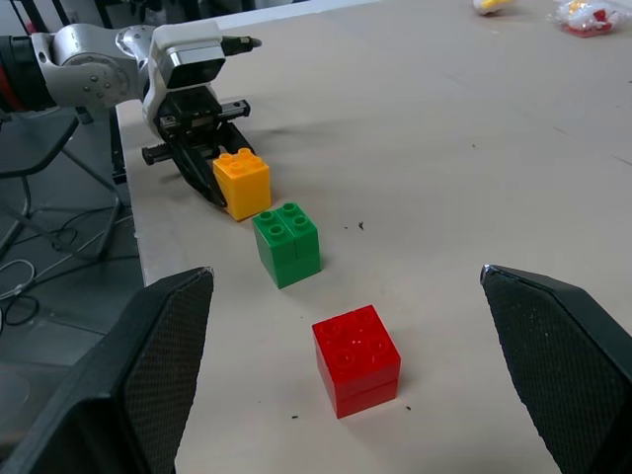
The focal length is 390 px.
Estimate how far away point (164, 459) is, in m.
0.067
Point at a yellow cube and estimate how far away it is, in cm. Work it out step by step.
Position in the image: (242, 175)
Edge pixels: (222, 190), (268, 174)
Apparent span = √((268 - 222)² + (190 - 174)²) = 49 px
Actual span ≈ 3.6 cm
Distance from the camera = focal length × actual span / apparent span = 390 × 3.6 / 49 = 28.7 cm
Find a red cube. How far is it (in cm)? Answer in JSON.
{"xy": [358, 359], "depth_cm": 16.2}
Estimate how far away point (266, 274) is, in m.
0.252
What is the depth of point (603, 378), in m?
0.061
